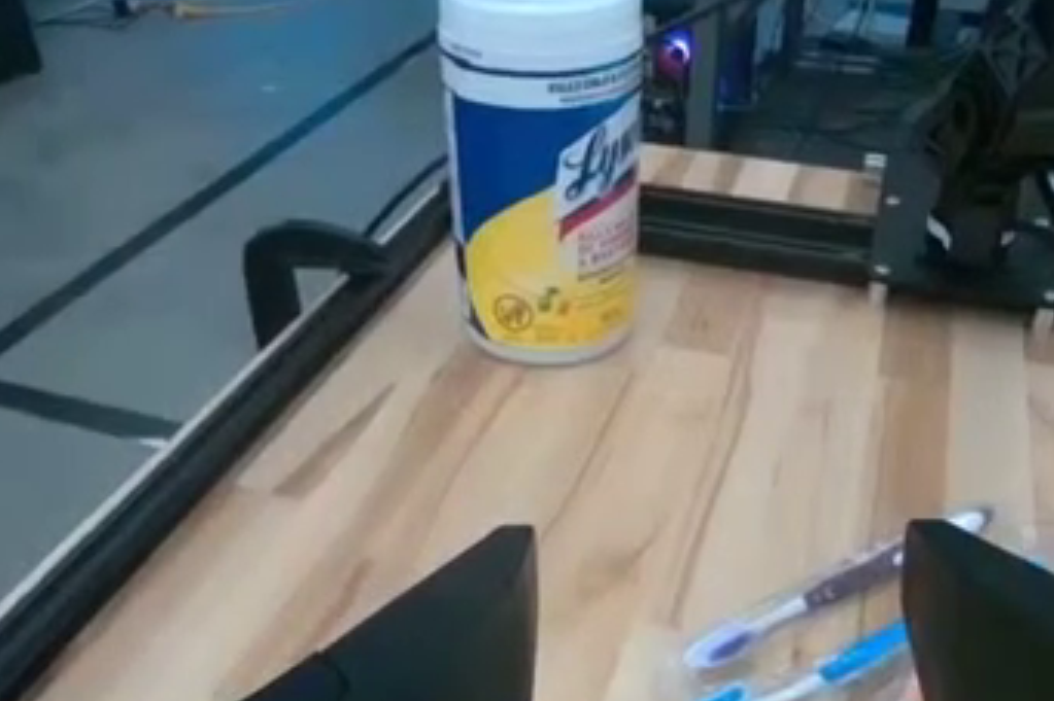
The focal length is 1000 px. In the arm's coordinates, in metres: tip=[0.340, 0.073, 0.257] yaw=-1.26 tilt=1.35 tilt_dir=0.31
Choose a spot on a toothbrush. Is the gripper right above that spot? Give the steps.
Toothbrush: pixel (870, 569)
Where the gripper would land: below the image
Error right in the image ~ 0.099 m
Error up in the image ~ 0.256 m
Image right, in the arm's axes = (cos(yaw), sin(yaw)) = (cos(-1.26), sin(-1.26)) = (0.306, -0.952)
Image up, in the arm's axes = (-sin(yaw), cos(yaw)) = (0.952, 0.306)
Move = error right * image right + error up * image up = 0.099 * (0.306, -0.952) + 0.256 * (0.952, 0.306) = (0.274, -0.016) m
Goal = tip + move = (0.340, 0.073) + (0.274, -0.016) = (0.614, 0.057) m
Distance to move = sqrt(0.274**2 + (-0.016)**2) = 0.274 m
Lined up (within 0.02 m)? 0.274 >= 0.02, so no
